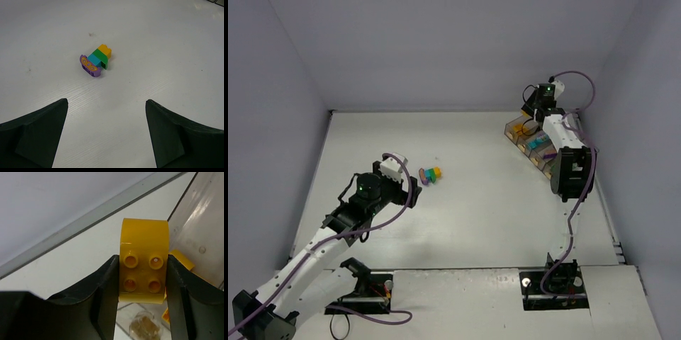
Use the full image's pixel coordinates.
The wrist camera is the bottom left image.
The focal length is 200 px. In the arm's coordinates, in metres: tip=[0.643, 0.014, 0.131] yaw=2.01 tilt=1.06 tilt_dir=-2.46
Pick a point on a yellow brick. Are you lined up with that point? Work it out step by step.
Yellow brick: at (144, 257)
Going straight down, the gripper lands at: (142, 259)
Offset right in the image ≈ 0.010 m
Offset up in the image ≈ 0.000 m
Image right, in the arm's axes = (cos(yaw), sin(yaw)) = (cos(2.01), sin(2.01)) = (-0.425, 0.905)
Image up, in the arm's axes = (-sin(yaw), cos(yaw)) = (-0.905, -0.425)
Move = offset right * image right + offset up * image up = 0.010 * (-0.425, 0.905) + 0.000 * (-0.905, -0.425) = (-0.004, 0.009) m
Target = tip + move = (0.643, 0.014) + (-0.004, 0.009) = (0.639, 0.023) m
Distance to move = sqrt((-0.004)^2 + 0.009^2) = 0.010 m
Lined up (within 0.02 m)? 0.010 < 0.02, so yes
